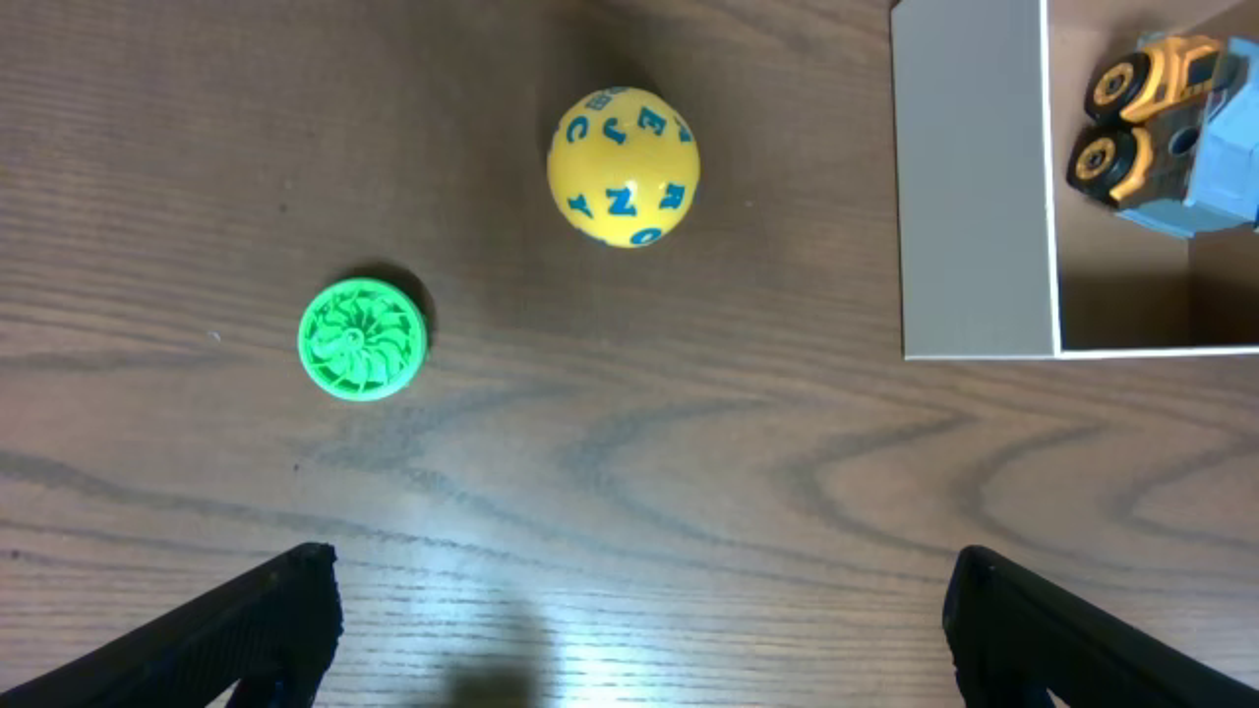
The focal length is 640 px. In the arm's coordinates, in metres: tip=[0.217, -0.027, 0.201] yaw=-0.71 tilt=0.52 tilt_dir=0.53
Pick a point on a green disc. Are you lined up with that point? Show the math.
Green disc: pixel (360, 333)
Going straight down, the gripper lands at: (550, 440)
Error right in the picture ≈ -0.081 m
Error up in the picture ≈ 0.048 m
Picture right, in the arm's axes = (cos(yaw), sin(yaw)) = (cos(-0.71), sin(-0.71)) = (0.758, -0.652)
Picture up, in the arm's axes = (-sin(yaw), cos(yaw)) = (0.652, 0.758)
Move = error right × picture right + error up × picture up = -0.081 × (0.758, -0.652) + 0.048 × (0.652, 0.758) = (-0.030, 0.089) m
Target = tip + move = (0.217, -0.027) + (-0.030, 0.089) = (0.187, 0.062) m
Length of the move = √((-0.030)² + 0.089²) = 0.094 m
Lined up (within 0.02 m)? 0.094 ≥ 0.02, so no
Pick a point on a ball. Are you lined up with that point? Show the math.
Ball: pixel (622, 158)
Going straight down, the gripper lands at: (550, 440)
Error right in the picture ≈ 0.023 m
Error up in the picture ≈ 0.115 m
Picture right, in the arm's axes = (cos(yaw), sin(yaw)) = (cos(-0.71), sin(-0.71)) = (0.758, -0.652)
Picture up, in the arm's axes = (-sin(yaw), cos(yaw)) = (0.652, 0.758)
Move = error right × picture right + error up × picture up = 0.023 × (0.758, -0.652) + 0.115 × (0.652, 0.758) = (0.092, 0.072) m
Target = tip + move = (0.217, -0.027) + (0.092, 0.072) = (0.309, 0.045) m
Length of the move = √(0.092² + 0.072²) = 0.117 m
Lined up (within 0.02 m)? 0.117 ≥ 0.02, so no
